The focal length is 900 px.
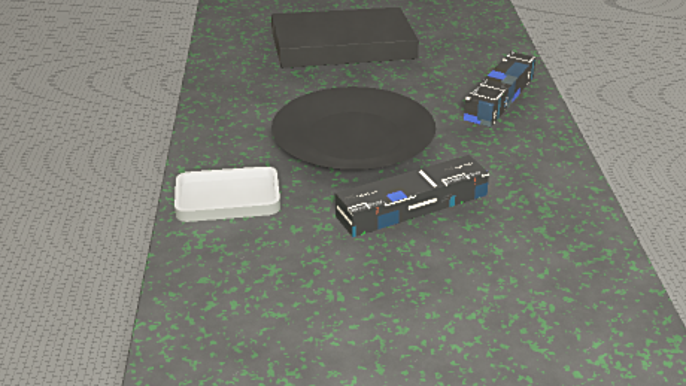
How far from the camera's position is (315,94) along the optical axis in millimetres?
1355

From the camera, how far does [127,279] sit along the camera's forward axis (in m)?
2.328

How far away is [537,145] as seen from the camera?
126.8 centimetres

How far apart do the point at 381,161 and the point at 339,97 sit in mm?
187

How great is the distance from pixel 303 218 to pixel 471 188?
0.217 meters

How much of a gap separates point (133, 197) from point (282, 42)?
1.281m

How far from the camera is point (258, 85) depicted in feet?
4.653

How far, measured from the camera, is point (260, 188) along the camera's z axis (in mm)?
1179

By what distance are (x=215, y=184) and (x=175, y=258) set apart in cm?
15.1

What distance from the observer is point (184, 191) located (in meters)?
1.175

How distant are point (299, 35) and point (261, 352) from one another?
0.694m

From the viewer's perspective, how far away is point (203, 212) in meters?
1.122

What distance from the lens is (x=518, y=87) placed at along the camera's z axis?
1.378m

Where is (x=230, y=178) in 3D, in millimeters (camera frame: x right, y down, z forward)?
(-145, -20, 1196)

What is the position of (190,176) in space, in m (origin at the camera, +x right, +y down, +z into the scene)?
(-0.195, -0.022, 1.188)

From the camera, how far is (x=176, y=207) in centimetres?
112.4

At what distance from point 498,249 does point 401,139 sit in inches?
10.62

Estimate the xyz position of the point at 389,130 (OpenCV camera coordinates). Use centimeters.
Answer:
(6.8, -9.0, 129.7)
